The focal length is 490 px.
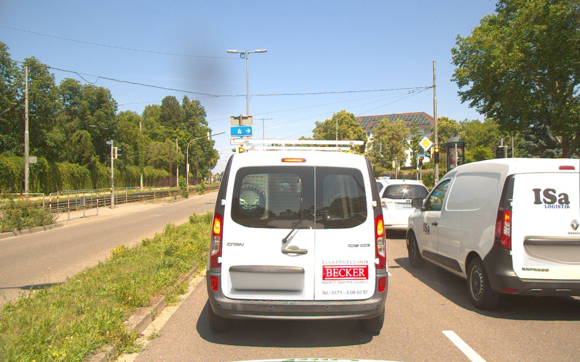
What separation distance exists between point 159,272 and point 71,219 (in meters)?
14.8

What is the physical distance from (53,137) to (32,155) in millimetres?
7812

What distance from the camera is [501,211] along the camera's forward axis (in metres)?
5.53

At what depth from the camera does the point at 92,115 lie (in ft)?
222

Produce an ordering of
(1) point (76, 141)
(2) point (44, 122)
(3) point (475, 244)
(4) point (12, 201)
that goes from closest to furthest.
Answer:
1. (3) point (475, 244)
2. (4) point (12, 201)
3. (2) point (44, 122)
4. (1) point (76, 141)

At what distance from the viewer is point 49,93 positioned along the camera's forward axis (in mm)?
43100

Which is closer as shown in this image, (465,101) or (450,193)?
(450,193)

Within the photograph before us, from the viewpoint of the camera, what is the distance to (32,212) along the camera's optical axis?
15302mm

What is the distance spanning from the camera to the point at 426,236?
809 cm

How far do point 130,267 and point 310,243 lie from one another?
397cm

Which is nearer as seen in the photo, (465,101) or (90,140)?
(465,101)

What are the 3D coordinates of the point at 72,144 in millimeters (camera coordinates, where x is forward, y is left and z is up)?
(54722, 24984, 3547)

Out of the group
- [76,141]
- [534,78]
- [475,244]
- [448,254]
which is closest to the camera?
[475,244]

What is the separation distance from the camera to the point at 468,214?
21.0 feet

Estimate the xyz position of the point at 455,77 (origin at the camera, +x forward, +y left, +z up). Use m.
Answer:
(40.66, -13.44, 7.99)

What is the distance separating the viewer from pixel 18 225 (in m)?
14.0

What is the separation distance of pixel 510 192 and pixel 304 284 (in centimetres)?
266

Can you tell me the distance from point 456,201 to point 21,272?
711 centimetres

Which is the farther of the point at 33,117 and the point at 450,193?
the point at 33,117

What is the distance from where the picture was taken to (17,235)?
547 inches

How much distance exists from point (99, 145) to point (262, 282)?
6788 cm

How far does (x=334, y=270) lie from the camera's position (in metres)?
4.36

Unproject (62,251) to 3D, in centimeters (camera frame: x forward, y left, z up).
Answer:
(1079, 514, -154)
